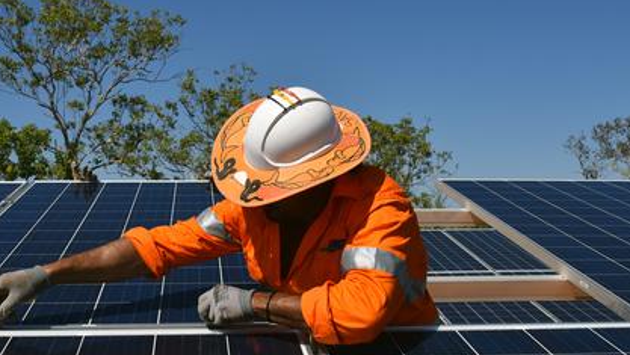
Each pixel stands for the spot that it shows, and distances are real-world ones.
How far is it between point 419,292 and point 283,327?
91 centimetres

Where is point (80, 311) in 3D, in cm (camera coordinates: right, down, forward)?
(-167, 96, 412)

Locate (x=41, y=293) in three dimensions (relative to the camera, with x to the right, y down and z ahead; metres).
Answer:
(-2.02, 0.86, 4.23)

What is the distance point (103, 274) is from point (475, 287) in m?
3.94

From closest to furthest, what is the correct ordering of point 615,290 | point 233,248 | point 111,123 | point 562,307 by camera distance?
point 233,248 < point 615,290 < point 562,307 < point 111,123

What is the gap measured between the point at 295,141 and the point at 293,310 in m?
1.04

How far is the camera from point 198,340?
12.4 feet

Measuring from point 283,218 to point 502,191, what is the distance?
6188 mm

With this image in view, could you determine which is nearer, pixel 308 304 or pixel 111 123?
pixel 308 304

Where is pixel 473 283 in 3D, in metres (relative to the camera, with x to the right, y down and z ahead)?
(1.65, 1.11, 6.41)

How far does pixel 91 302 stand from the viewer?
4.29 meters

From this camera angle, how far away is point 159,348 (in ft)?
12.0

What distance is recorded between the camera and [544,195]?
357 inches

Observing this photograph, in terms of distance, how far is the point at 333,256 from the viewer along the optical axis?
3.90m

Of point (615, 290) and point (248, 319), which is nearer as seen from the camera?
point (248, 319)

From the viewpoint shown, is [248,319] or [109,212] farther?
[109,212]

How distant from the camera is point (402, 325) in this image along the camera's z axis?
4.08 m

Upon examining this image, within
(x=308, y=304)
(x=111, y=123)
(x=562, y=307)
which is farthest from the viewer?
(x=111, y=123)

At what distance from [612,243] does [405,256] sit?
175 inches

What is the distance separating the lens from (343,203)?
3836 millimetres

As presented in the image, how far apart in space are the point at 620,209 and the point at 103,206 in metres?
6.84

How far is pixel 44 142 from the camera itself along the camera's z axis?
25.3 m

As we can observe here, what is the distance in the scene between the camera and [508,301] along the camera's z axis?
6.85m
